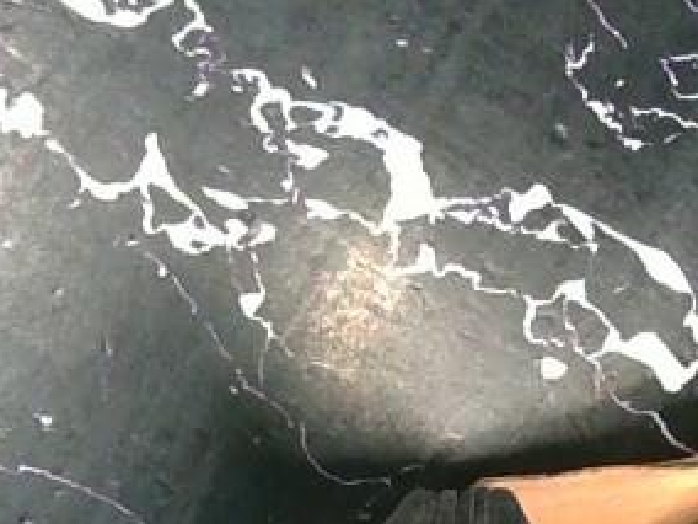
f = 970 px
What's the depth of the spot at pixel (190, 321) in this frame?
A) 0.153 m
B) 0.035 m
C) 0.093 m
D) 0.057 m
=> A) 0.153 m
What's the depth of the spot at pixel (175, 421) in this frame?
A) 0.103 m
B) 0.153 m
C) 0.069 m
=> B) 0.153 m
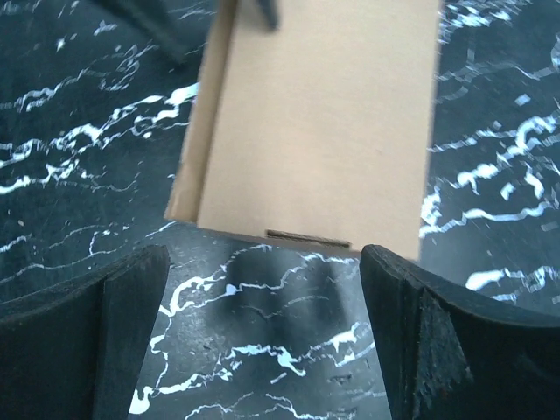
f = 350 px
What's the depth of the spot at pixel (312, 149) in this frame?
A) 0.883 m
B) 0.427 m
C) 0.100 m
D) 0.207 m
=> D) 0.207 m
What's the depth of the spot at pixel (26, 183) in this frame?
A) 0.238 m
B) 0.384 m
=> A) 0.238 m
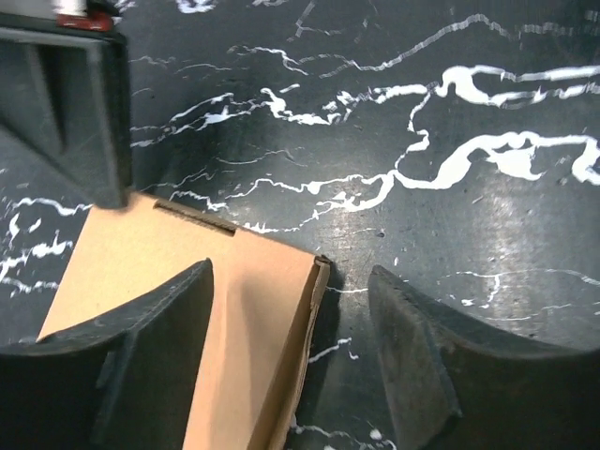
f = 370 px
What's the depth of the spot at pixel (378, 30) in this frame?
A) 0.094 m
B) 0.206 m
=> B) 0.206 m
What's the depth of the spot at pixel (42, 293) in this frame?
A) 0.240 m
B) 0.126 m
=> A) 0.240 m
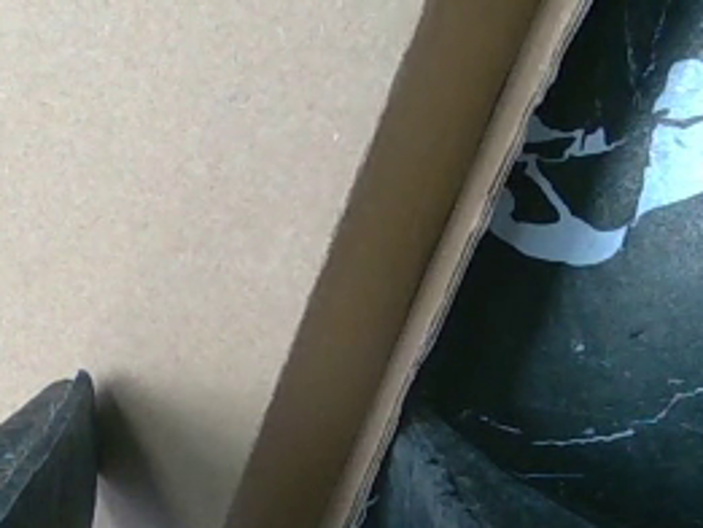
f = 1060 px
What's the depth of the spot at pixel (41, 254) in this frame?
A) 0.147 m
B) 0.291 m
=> A) 0.147 m
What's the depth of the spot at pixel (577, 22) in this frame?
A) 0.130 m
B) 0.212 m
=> A) 0.130 m
